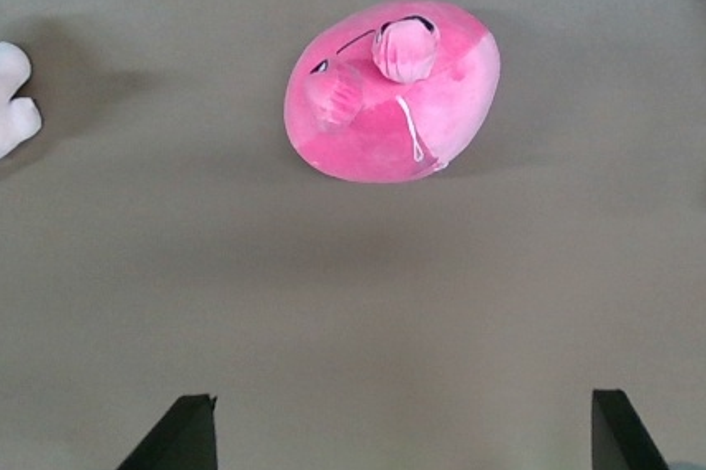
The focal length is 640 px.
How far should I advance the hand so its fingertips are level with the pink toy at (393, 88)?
31.0cm
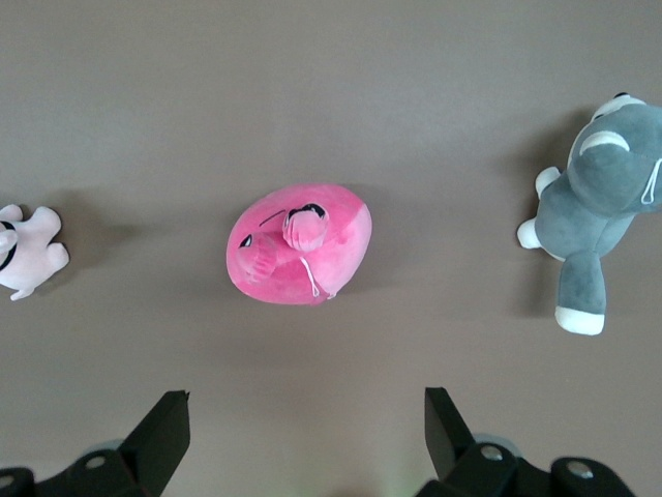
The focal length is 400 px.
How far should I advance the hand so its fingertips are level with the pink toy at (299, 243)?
22.9cm
